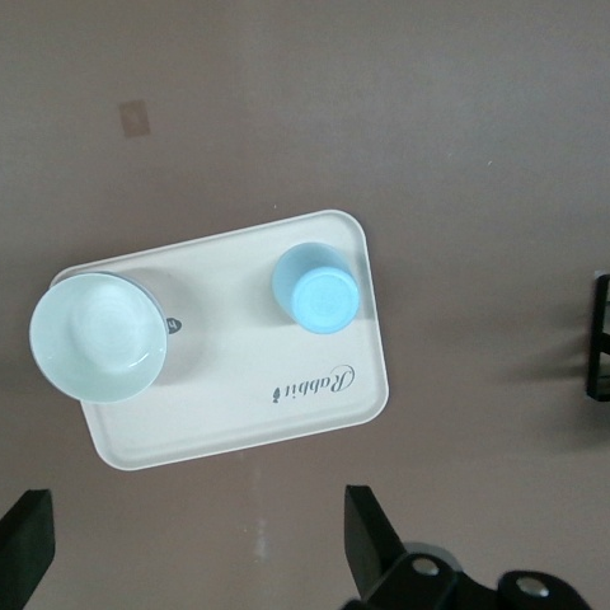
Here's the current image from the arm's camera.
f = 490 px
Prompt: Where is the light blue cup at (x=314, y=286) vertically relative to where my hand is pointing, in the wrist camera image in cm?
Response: 6 centimetres up

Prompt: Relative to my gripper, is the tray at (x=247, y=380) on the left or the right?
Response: Right

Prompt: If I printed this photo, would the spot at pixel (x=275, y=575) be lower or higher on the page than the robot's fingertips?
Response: Lower

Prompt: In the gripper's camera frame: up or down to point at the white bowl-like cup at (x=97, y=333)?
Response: Up

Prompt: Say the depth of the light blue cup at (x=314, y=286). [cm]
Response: 39 centimetres

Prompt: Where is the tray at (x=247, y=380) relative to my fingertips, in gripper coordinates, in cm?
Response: 2 centimetres to the right; 4 centimetres down; 33 centimetres forward

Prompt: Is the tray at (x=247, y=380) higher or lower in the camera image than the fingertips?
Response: Higher

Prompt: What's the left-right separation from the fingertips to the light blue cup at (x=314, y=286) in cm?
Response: 8 centimetres to the right

